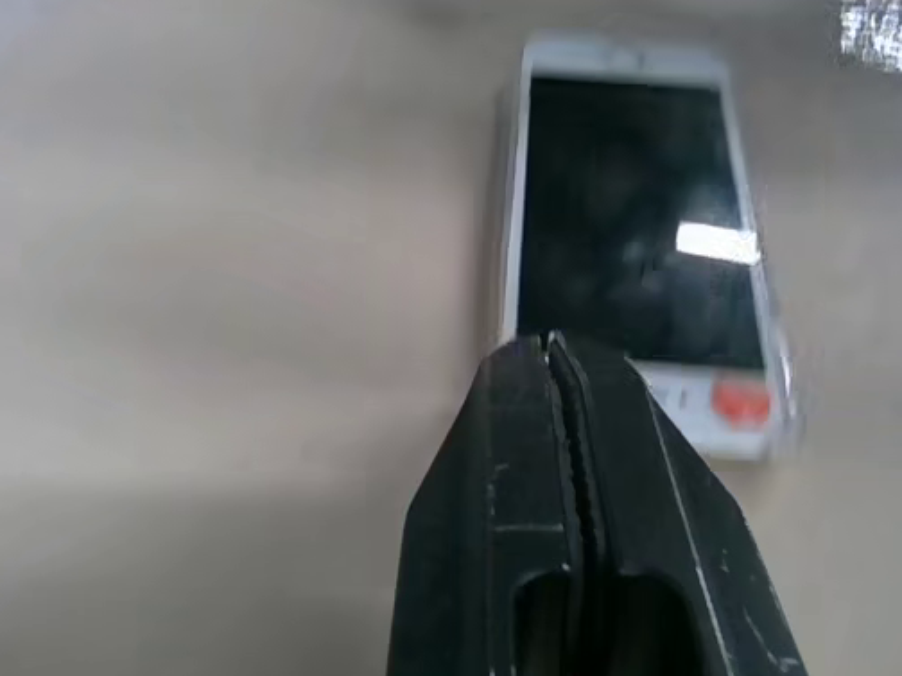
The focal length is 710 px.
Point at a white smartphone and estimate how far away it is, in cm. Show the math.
Location: (630, 237)
Endpoints: (496, 242), (762, 250)
Apparent size = √((762 − 496)² + (250 − 242)²) = 266 px
Real size ≈ 6.1 cm
Depth = focal length × real size ÷ apparent size = 710 × 6.1 ÷ 266 = 16.3 cm
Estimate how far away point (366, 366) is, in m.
0.148
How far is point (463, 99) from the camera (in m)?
0.203
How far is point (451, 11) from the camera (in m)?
0.228
